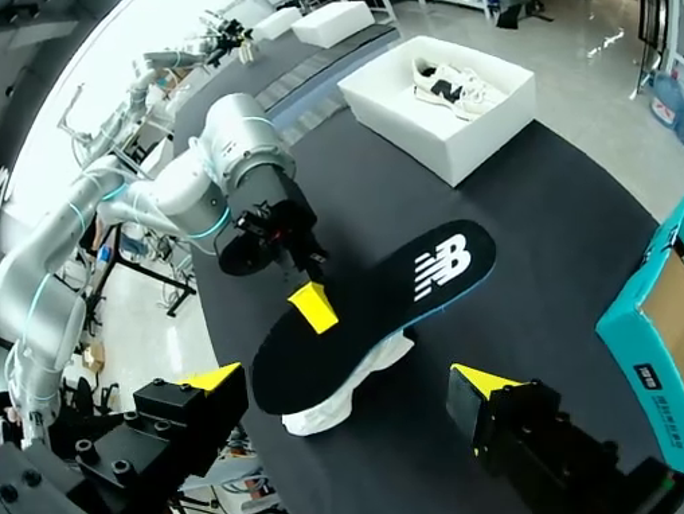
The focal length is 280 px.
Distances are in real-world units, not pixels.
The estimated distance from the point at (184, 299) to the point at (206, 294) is 60 inches.
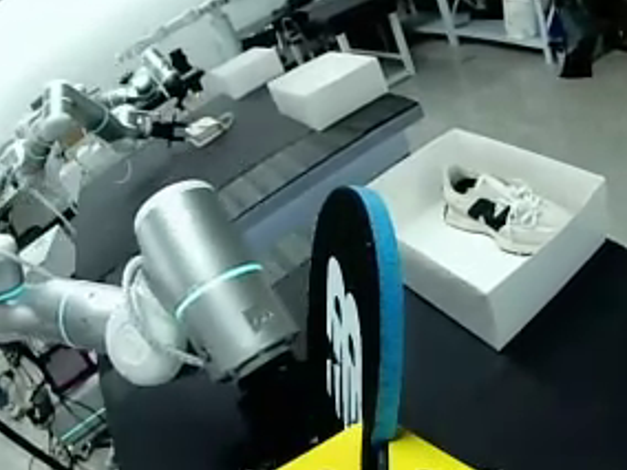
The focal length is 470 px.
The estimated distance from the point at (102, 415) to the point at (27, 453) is 33 inches.
